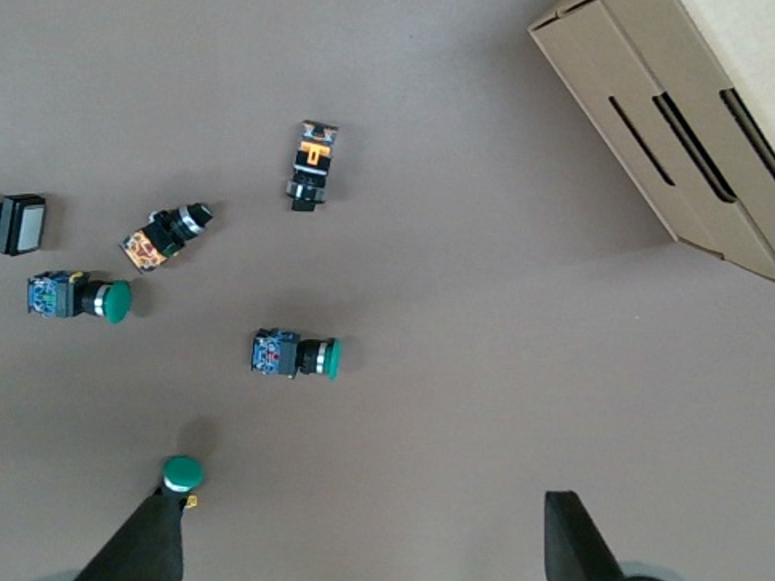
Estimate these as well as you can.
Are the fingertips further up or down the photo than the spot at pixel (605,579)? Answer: up
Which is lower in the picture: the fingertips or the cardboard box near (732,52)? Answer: the fingertips
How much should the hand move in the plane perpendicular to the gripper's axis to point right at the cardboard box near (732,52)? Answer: 172 mm right, 153 mm up
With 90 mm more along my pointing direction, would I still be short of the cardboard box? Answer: yes
